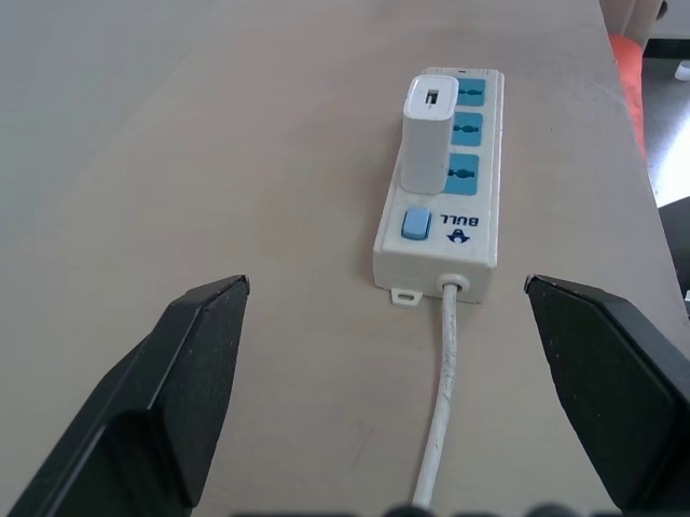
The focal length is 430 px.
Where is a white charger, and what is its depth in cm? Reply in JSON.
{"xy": [424, 144], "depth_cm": 19.7}
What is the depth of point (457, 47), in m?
0.369
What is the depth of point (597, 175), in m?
0.261
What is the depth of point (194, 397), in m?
0.069
